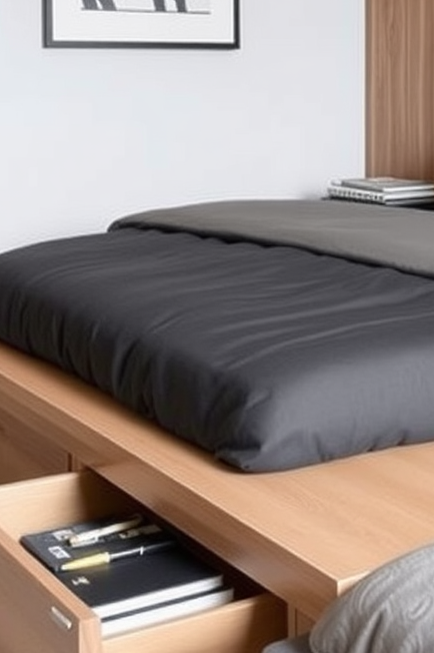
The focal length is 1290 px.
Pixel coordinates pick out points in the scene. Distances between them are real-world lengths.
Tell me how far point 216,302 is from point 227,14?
2.05 m

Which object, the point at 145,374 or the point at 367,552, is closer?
the point at 367,552

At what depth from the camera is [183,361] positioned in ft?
6.69

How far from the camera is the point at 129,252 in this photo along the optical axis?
288cm

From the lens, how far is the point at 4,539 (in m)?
1.83

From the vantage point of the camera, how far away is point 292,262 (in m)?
2.66

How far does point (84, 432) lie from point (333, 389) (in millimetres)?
501

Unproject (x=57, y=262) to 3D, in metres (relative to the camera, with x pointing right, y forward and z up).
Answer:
(-0.34, 2.81, 0.14)

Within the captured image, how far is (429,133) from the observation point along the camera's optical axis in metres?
4.22

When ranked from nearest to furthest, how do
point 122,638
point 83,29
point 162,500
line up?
point 122,638, point 162,500, point 83,29

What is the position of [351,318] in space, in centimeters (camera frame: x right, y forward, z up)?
(22, 213, 1)

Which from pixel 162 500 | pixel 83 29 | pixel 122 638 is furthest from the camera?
pixel 83 29

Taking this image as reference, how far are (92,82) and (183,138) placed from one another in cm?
37

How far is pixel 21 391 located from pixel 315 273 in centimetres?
60

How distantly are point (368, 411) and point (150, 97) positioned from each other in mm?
2313

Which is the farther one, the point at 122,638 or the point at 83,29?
the point at 83,29

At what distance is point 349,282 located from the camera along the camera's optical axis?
2432 mm

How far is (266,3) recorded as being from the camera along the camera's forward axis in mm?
4187

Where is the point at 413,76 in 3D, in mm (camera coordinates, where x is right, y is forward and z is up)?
(658, 4236, 834)

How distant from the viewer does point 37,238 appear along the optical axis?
391 centimetres

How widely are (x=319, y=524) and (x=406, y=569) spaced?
0.35 metres

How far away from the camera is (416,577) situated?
4.36 feet

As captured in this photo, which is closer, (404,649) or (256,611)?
(404,649)
